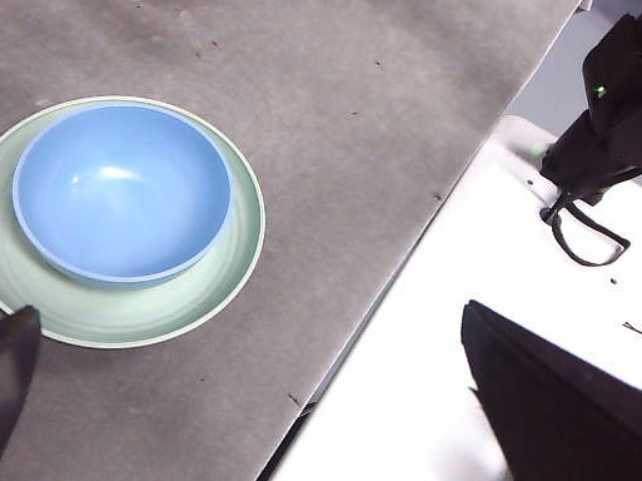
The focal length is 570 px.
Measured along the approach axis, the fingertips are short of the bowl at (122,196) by 280mm.
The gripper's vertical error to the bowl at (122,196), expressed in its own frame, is 84mm down.
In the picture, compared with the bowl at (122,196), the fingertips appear lower.
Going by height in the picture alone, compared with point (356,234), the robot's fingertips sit lower.
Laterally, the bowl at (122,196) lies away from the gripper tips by 97mm left.
